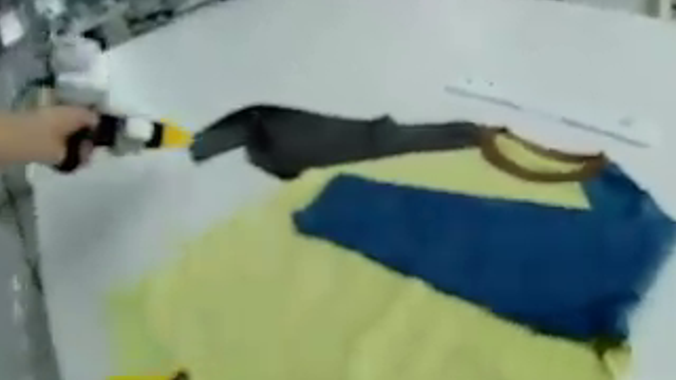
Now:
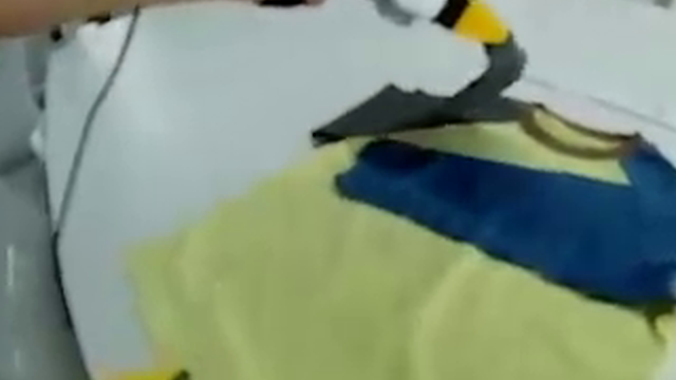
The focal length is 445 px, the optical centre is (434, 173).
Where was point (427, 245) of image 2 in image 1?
[377, 282]
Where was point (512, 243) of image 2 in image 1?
[461, 278]
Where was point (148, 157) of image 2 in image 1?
[126, 195]
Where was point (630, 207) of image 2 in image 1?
[587, 234]
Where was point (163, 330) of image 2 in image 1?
[132, 365]
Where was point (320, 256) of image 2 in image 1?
[274, 294]
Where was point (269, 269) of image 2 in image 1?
[227, 307]
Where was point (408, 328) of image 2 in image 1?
[352, 365]
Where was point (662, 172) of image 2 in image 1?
[624, 192]
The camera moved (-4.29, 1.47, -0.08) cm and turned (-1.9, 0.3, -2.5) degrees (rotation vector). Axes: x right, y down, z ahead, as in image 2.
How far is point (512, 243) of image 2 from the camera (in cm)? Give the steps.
Match in image 1: (461, 278)
Lens distortion: small
Corrected for the turn = (461, 278) rotated by (1.9, -0.3, 2.5) degrees = (454, 264)
Parallax in x = 454 - 512 = -58 px
Pixels from centre = 454 - 434 = 20 px
Depth = (focal length × move right - pixels from centre × move ahead) / parallax = (445 × (-4.29) - 20 × (-0.08)) / (-58) = (-1909.05 - (-1.6)) / (-58) = -1907.45 / (-58) = 32.9 cm
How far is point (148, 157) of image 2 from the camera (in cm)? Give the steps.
Match in image 1: (126, 195)
Lens distortion: too large to triangulate
Depth by eye ≈ 45.9 cm
